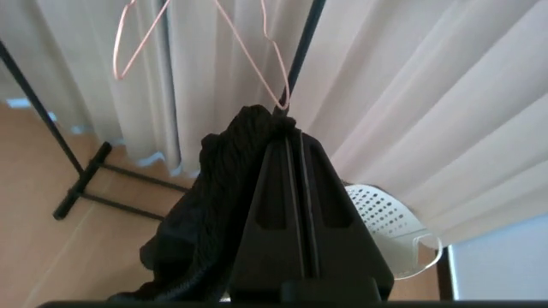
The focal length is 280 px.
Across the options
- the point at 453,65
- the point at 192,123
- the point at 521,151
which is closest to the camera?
the point at 453,65

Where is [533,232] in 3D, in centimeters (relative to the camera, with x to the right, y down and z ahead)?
(94.8, 28.8, 101.9)

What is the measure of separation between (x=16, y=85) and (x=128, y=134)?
0.564 meters

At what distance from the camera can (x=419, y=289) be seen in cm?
134.4

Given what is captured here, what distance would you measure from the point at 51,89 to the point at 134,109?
1.378 ft

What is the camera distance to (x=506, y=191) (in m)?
0.978

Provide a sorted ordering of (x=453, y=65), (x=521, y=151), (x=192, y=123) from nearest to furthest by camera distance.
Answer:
(x=453, y=65) < (x=521, y=151) < (x=192, y=123)

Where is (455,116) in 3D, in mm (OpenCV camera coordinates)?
(523, -108, 800)

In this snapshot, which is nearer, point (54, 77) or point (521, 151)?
point (521, 151)

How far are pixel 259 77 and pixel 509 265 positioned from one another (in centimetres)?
118.0

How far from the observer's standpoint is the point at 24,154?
130.4 centimetres

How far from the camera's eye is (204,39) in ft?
2.613

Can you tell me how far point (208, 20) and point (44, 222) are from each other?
110.2 cm

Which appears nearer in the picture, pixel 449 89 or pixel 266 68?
pixel 449 89

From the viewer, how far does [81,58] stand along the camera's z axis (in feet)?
3.180

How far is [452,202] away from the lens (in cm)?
110.4

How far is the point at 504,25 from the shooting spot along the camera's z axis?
0.585 meters

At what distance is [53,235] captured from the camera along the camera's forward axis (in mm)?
1137

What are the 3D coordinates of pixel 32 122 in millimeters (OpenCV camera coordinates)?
(-1241, -161, 1407)

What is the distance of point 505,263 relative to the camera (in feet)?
3.545

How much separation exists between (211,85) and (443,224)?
1.159 meters

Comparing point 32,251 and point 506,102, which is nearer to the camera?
point 506,102

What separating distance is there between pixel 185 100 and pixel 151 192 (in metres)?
0.586
